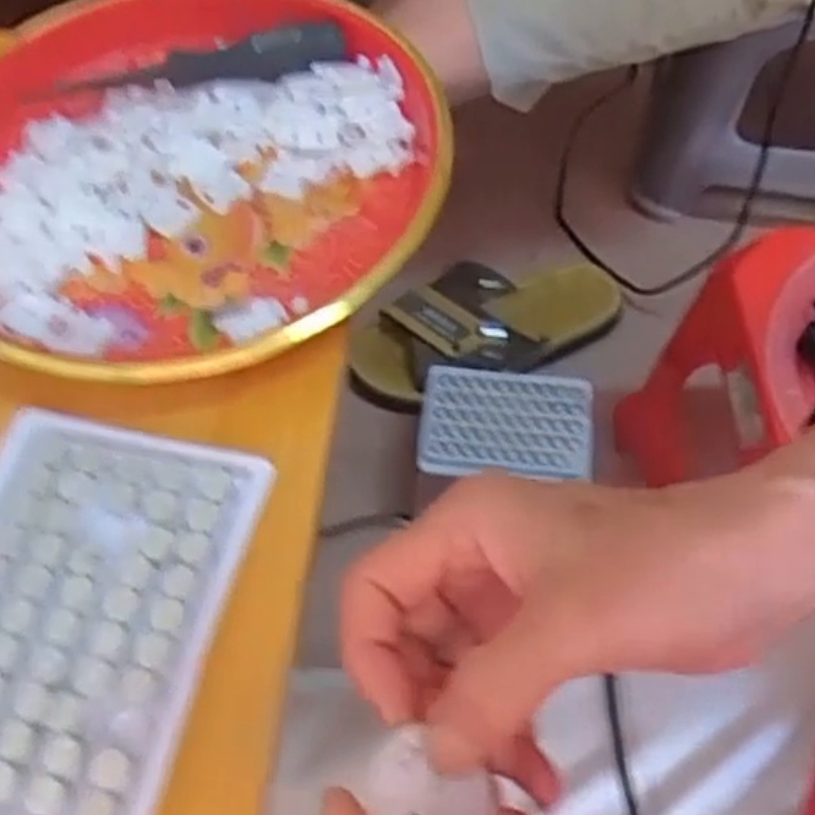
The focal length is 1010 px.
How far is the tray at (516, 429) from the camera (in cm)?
80.2
